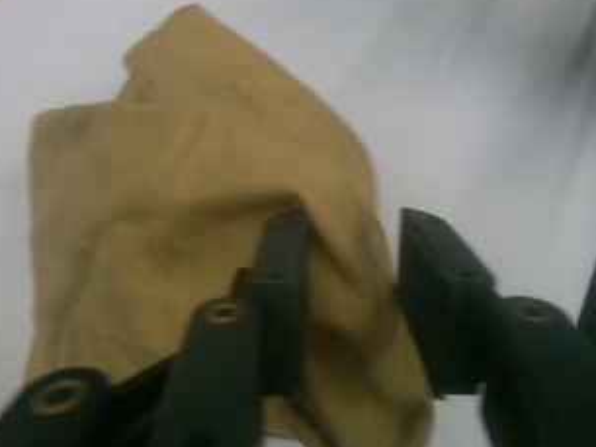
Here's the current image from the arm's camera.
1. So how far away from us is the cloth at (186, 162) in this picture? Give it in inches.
5.4 inches
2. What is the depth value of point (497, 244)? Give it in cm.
28.6 centimetres
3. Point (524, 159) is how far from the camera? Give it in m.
0.314 metres
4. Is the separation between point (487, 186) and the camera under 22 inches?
Yes
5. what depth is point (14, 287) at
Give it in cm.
25.4 centimetres
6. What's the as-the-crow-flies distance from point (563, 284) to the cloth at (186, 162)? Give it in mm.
263 millimetres
